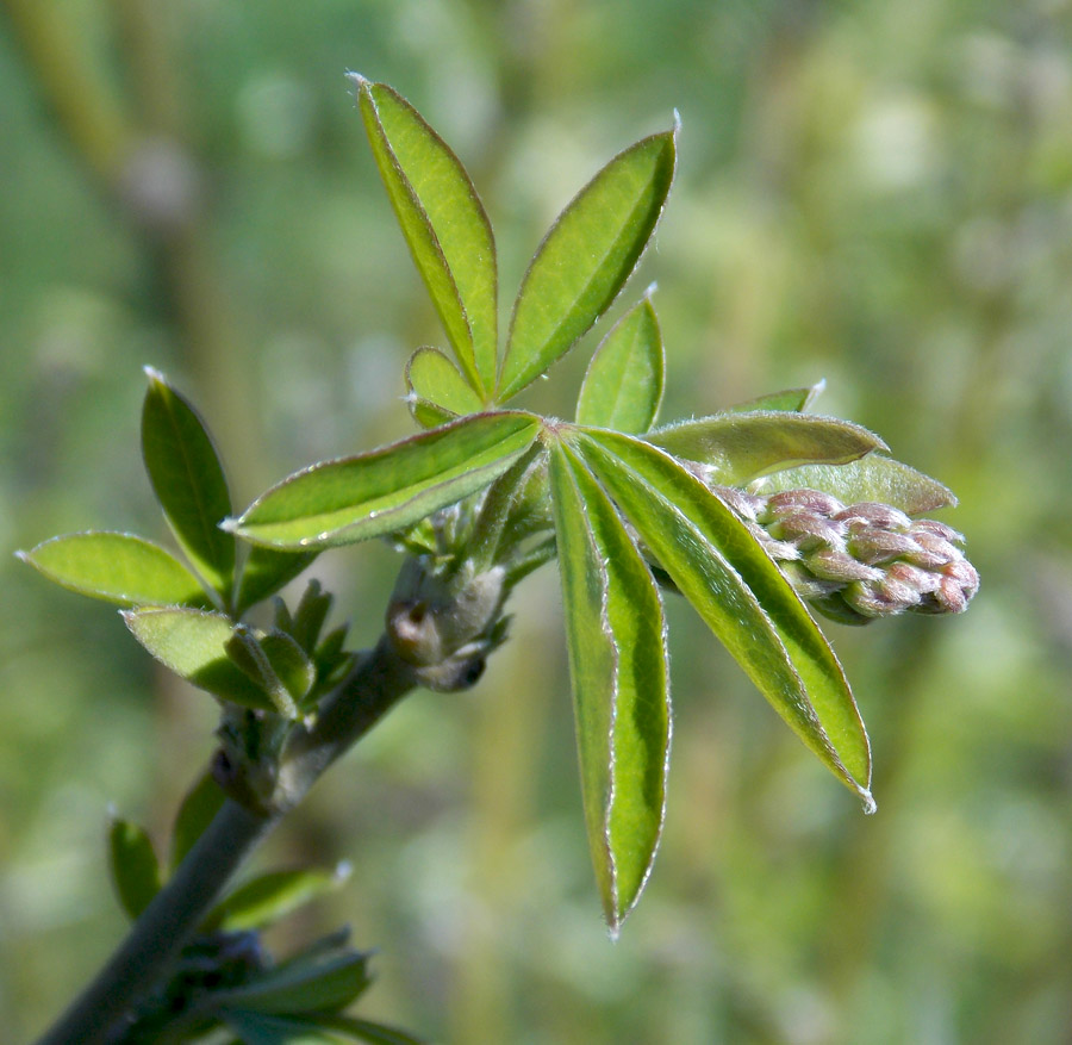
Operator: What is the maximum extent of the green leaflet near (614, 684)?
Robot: approximately 3.0cm
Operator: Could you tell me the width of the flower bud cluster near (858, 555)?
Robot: approximately 0.8cm
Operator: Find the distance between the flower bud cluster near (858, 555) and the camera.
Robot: approximately 11.4cm
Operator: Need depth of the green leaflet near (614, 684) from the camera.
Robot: approximately 10.4cm
